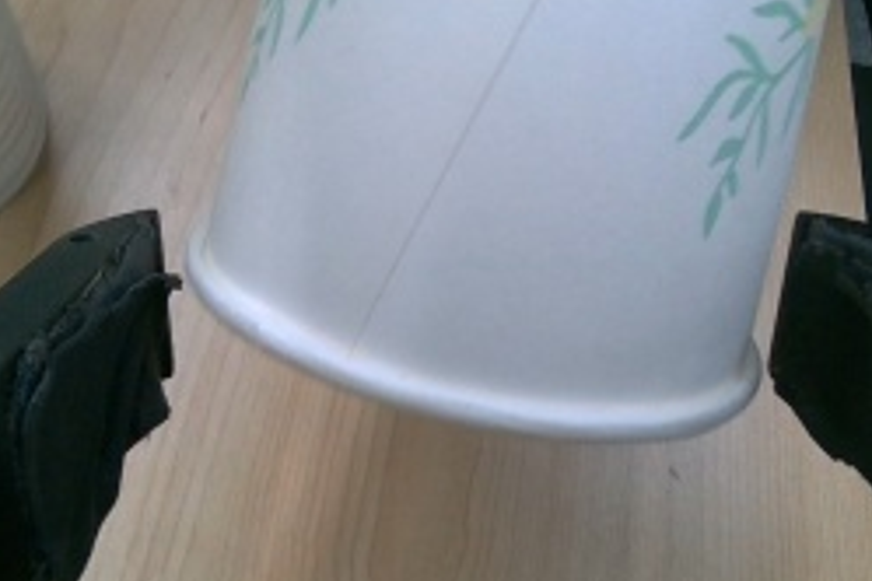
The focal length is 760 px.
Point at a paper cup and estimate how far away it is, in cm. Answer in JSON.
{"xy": [485, 236], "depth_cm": 8.0}
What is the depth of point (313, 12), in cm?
8.2
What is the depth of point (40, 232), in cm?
19.7
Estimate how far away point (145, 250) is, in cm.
9.1
